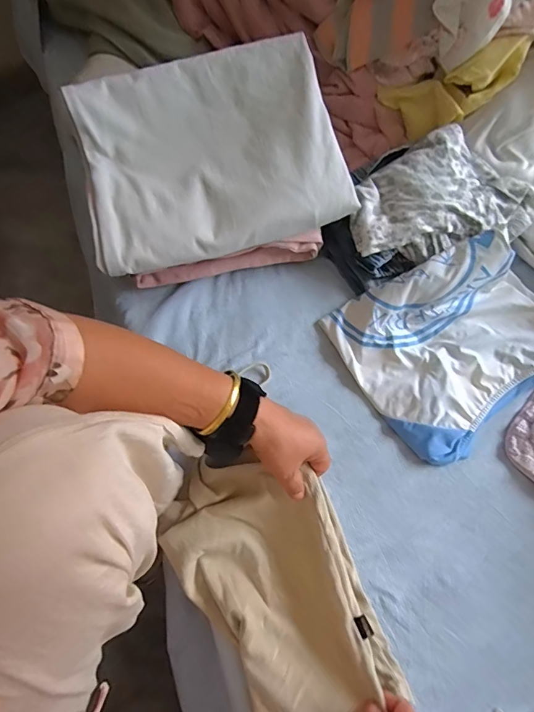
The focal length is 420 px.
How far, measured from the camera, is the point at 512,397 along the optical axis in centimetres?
50.9

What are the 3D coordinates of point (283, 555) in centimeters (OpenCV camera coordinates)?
(1.8, 20.9, 44.4)

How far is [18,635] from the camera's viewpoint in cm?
20.4

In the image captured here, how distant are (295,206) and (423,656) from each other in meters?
0.501

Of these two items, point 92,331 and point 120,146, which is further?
point 120,146

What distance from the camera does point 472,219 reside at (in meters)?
0.519

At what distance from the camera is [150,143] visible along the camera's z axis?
0.512 meters

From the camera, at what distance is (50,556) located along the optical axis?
202 mm

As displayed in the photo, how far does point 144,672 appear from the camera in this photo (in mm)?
801

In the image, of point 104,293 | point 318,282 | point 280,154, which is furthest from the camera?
point 104,293

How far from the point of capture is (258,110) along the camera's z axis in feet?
1.639

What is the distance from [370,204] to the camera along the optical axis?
1.731 feet

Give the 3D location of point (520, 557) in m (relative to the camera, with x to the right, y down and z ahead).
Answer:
(0.278, 0.221, 0.465)

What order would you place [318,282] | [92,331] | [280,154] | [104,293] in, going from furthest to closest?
[104,293] > [318,282] > [280,154] > [92,331]

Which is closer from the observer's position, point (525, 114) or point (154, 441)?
point (154, 441)

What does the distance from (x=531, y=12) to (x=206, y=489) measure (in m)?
0.642

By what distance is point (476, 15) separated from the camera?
0.466m

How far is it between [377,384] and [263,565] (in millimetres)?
245

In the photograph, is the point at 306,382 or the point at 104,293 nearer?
the point at 306,382

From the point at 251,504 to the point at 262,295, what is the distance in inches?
10.23

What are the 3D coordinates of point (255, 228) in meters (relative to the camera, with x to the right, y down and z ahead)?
(-0.013, -0.147, 0.490)

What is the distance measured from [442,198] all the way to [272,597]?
0.495 m

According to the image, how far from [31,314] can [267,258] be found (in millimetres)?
343
